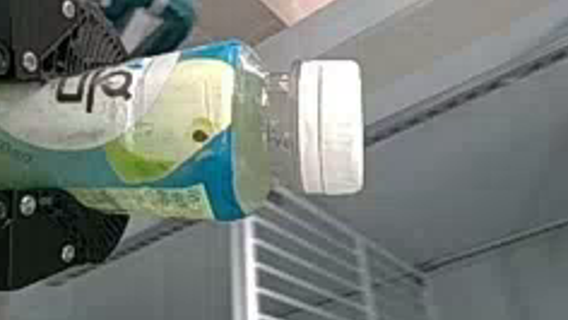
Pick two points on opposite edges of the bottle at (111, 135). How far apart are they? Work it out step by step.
True size ≈ 4.3 cm
Endpoints: (111, 68), (111, 210)
Size in pixels = 210 - 68 = 142 px
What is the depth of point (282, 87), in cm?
15.5
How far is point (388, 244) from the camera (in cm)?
53.2
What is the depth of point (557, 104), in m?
0.36
